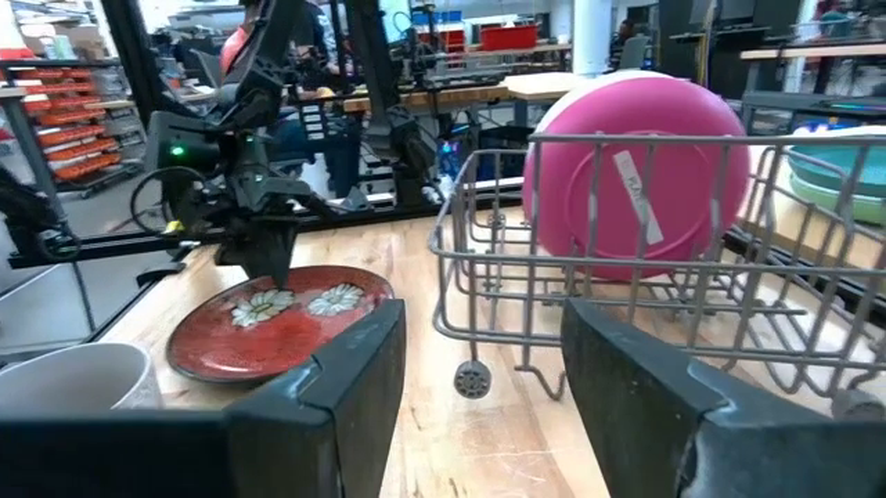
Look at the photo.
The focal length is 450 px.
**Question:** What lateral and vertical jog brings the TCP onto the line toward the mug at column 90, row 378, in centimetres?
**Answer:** left by 23.1 cm and down by 12.0 cm

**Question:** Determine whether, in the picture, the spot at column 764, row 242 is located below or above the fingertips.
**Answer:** above

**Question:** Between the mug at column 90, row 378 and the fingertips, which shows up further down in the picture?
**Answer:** the mug at column 90, row 378

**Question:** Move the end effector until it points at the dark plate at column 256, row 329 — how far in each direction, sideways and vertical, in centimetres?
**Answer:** left by 18.9 cm and down by 17.1 cm

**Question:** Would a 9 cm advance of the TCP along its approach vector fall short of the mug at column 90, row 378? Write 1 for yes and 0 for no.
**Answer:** 1

